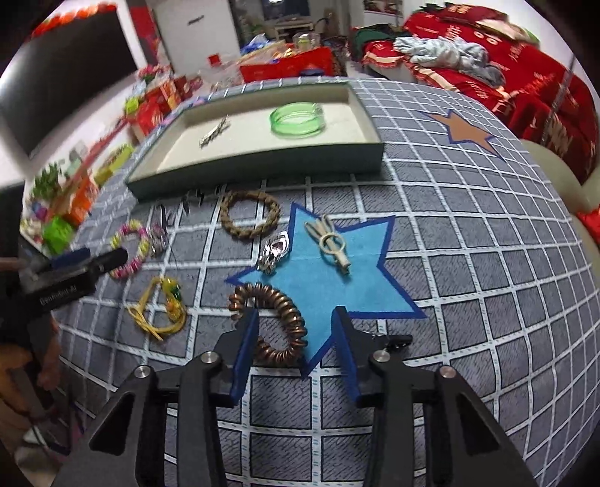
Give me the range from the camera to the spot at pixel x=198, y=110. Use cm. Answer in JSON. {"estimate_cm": 32.0}
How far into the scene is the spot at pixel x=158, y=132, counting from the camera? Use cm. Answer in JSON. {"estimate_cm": 36.3}
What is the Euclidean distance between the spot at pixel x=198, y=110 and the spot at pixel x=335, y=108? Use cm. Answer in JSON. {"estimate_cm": 23.4}
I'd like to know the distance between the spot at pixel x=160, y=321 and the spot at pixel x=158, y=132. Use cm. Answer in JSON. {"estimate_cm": 40.7}
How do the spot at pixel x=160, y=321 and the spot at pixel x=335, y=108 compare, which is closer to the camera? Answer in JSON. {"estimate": "spot at pixel x=160, y=321"}
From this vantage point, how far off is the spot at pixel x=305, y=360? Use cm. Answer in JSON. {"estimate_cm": 13.1}
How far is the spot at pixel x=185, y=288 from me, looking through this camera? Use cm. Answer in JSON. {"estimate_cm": 16.8}
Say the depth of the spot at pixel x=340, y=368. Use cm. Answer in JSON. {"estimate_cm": 12.5}
